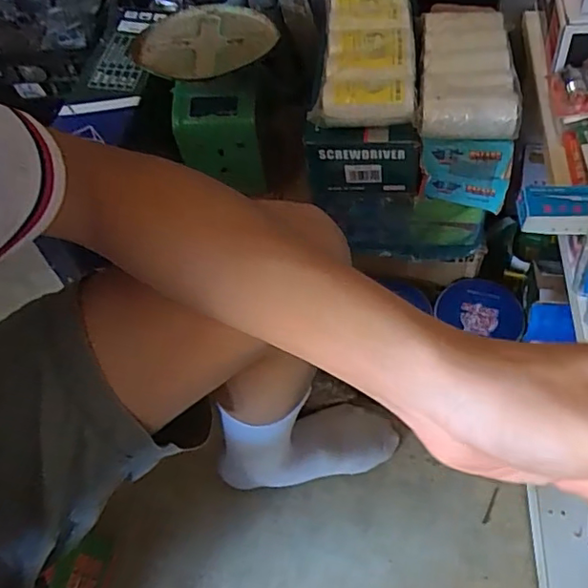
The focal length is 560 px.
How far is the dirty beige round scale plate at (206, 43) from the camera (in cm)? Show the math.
Edge pixels: (136, 64), (267, 17)
True size: about 16.4 cm
Apparent size = sqrt((267 - 136)^2 + (64 - 17)^2) = 139 px
Distance from the camera = focal length * true size / apparent size = 560 * 16.4 / 139 = 66.1 cm
